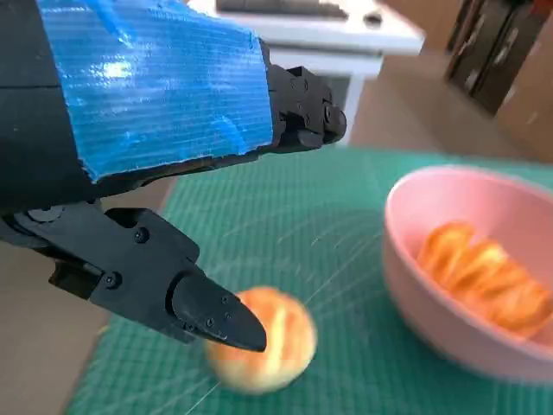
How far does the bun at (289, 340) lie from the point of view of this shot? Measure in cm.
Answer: The camera's distance to the bun at (289, 340) comes out to 23.0 centimetres.
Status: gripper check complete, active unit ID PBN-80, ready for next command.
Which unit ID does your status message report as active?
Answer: The active unit ID is PBN-80.
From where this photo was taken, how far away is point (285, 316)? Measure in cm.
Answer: In camera coordinates, point (285, 316) has a depth of 24.1 centimetres.
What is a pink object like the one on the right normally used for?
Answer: It's a bowl, normally used for holding or serving food.
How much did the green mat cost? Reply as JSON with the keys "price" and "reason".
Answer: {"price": null, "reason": "The photo can't show what the green mat cost."}
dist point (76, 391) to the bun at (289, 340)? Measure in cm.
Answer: The 3D distance between point (76, 391) and the bun at (289, 340) comes to 15.2 centimetres.
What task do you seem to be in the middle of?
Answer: I seem to be handling bread items, perhaps picking up the round one to put it in the bowl.
